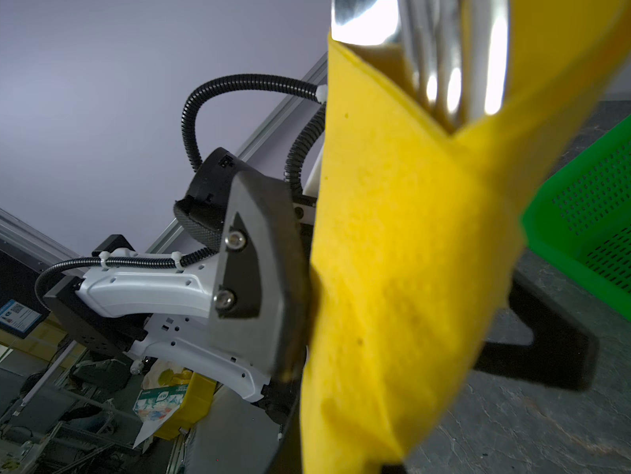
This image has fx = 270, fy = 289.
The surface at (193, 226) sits 0.200 m from the camera.
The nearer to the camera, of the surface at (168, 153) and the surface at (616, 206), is the surface at (616, 206).
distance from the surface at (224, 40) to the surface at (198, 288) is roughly 0.492 m
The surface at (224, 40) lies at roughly 0.529 m from the camera.
